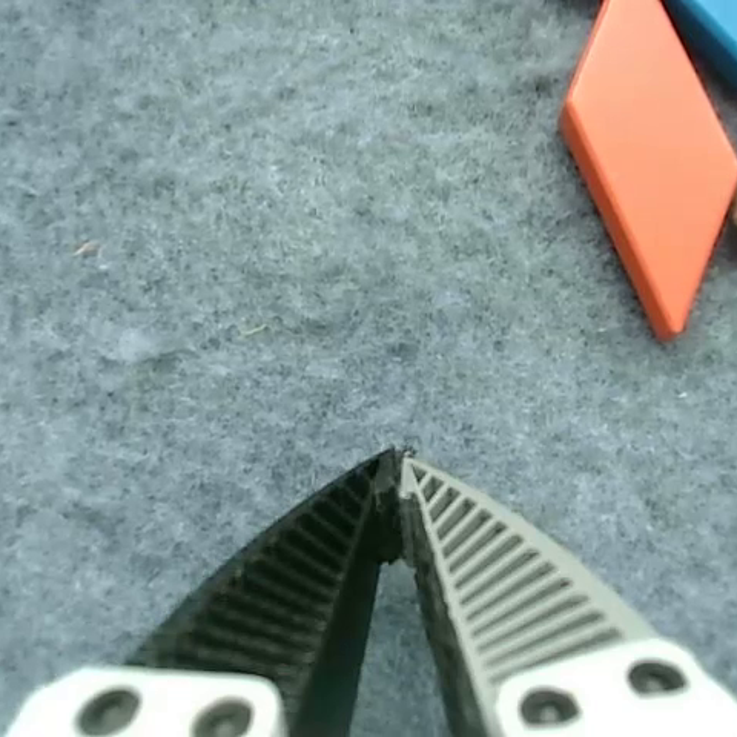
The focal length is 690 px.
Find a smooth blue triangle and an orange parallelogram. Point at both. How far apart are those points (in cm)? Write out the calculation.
Smooth blue triangle: at (722, 31), depth ≈ 12.9 cm
Orange parallelogram: at (641, 126), depth ≈ 12.8 cm
Offset in the image plane ≈ 2.4 cm
Depth offset = 12.9 - 12.8 = 0.1 cm
Straight-line distance = √(offset in the image plane² + depth offset²) = √(2.4² + 0.1²) = 2.4 cm
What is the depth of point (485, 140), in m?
0.139
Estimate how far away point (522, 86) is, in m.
0.139
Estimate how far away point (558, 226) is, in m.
0.136
